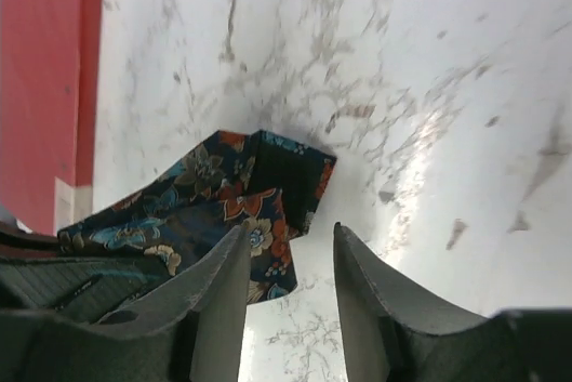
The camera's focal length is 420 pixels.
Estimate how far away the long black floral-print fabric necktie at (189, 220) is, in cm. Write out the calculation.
Real span: about 9.6 cm
Edges: (175, 272), (215, 133)
Span in the image = sqrt((215 - 175)^2 + (272 - 133)^2) = 145 px
Distance from the camera = focal length * real span / span in the image = 420 * 9.6 / 145 = 27.8 cm
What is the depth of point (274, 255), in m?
0.245
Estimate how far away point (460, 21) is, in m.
0.244
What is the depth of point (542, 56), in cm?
22.3
